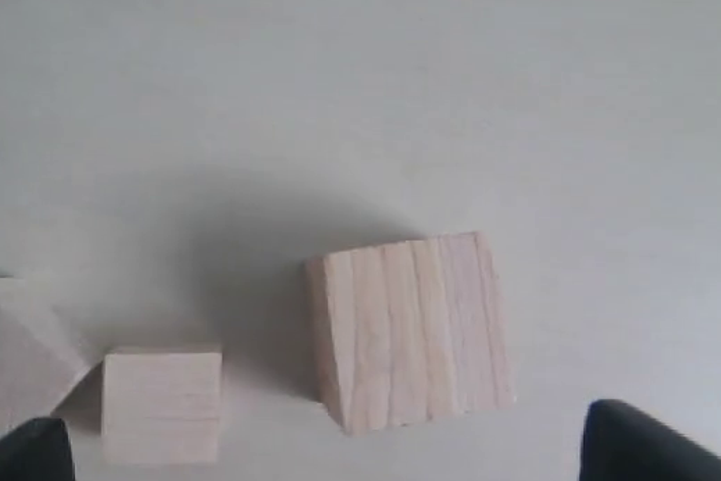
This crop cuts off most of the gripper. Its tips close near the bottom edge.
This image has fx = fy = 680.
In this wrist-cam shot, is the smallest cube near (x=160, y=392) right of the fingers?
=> no
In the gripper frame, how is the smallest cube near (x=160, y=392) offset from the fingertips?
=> left: 5.5 cm; down: 5.2 cm; forward: 11.1 cm
